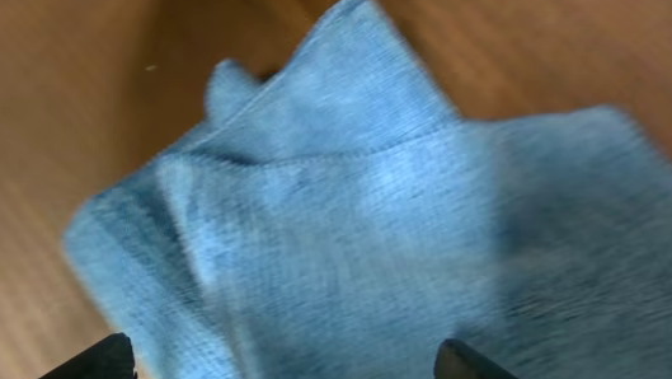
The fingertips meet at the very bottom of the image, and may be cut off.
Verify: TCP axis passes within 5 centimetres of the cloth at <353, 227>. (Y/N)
Y
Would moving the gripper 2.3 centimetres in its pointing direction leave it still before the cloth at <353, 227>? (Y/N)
Y
